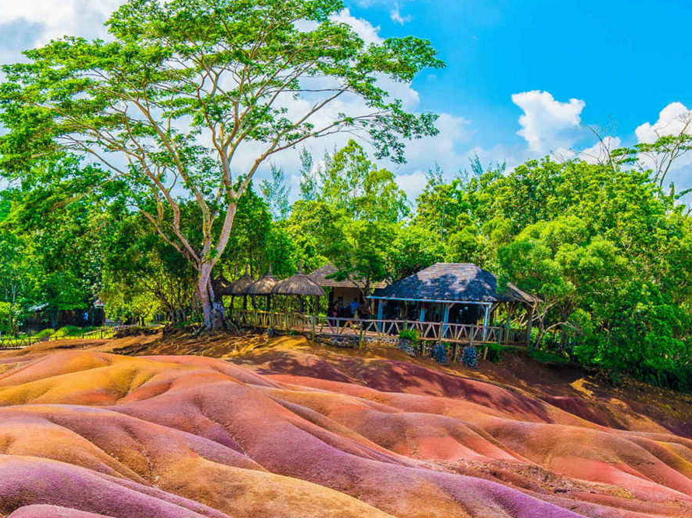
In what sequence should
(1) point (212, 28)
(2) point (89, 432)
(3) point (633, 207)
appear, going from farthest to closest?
(3) point (633, 207), (1) point (212, 28), (2) point (89, 432)

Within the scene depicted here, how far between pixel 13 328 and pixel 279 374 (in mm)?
30293

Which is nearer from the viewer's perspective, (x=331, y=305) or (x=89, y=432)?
(x=89, y=432)

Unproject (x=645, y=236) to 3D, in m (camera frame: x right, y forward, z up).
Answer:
(17.82, 35.20, 1.29)

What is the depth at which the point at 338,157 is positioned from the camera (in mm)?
65638

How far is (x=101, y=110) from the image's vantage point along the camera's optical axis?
103 feet

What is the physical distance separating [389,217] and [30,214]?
1379 inches

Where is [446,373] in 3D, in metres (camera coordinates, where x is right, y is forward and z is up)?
(5.38, 31.45, -6.11)

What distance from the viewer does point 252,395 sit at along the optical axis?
58.2 ft

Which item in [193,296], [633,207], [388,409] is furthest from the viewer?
[193,296]

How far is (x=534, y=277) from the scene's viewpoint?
1336 inches

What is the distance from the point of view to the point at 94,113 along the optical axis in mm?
31500

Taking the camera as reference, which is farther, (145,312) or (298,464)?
(145,312)

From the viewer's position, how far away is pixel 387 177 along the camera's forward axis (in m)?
63.0

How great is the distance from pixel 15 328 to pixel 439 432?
130ft

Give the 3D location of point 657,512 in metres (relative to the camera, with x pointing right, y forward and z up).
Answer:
(8.64, 15.91, -7.05)

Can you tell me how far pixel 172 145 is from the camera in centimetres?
3594

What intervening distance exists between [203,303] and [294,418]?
21.8 metres

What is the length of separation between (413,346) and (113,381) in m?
18.7

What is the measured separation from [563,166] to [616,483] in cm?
3735

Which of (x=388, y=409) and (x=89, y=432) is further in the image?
(x=388, y=409)

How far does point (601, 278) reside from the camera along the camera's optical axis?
33654 mm

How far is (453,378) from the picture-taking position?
96.7 feet
